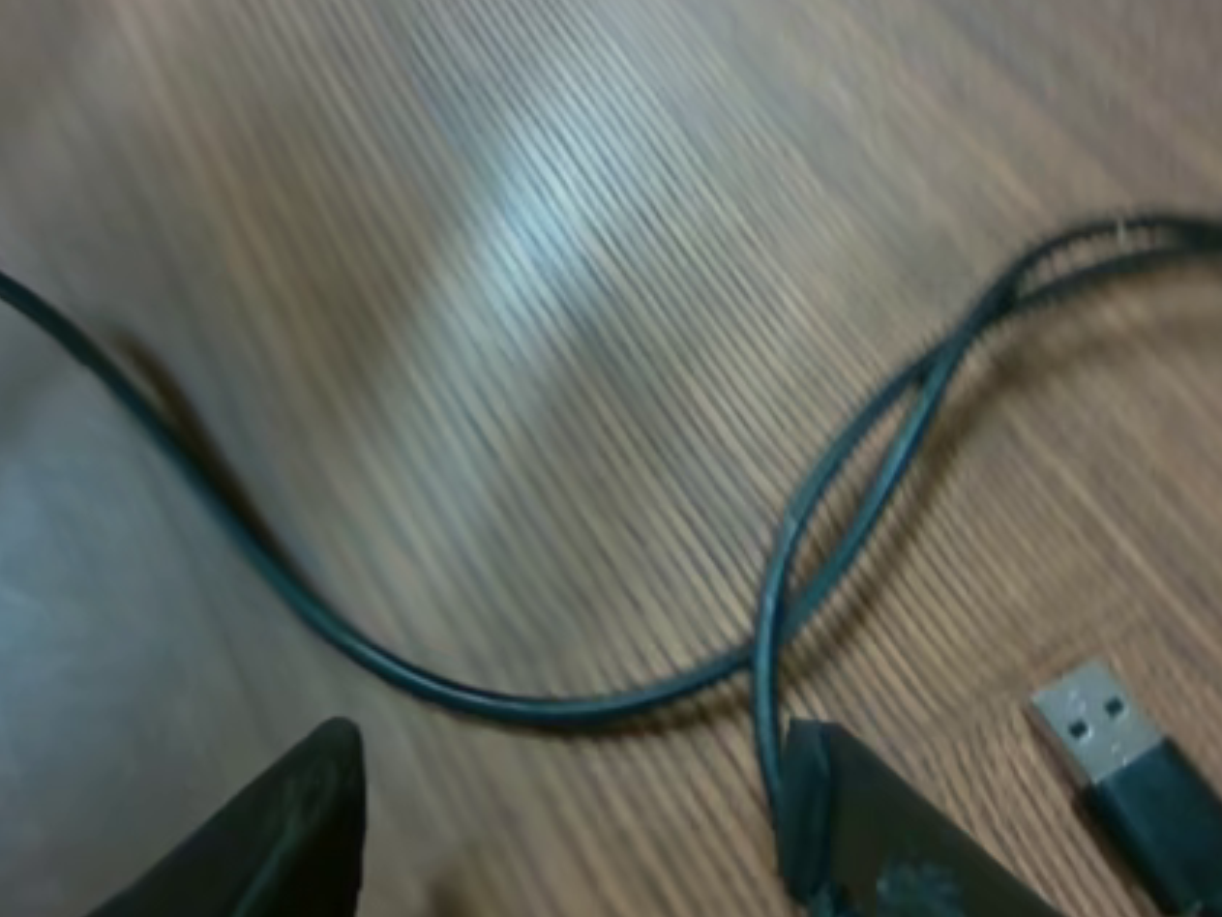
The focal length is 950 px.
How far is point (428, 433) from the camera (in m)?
0.14
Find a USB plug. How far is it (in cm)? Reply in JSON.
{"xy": [1168, 825], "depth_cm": 11.9}
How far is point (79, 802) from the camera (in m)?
0.12
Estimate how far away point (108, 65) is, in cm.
17.0
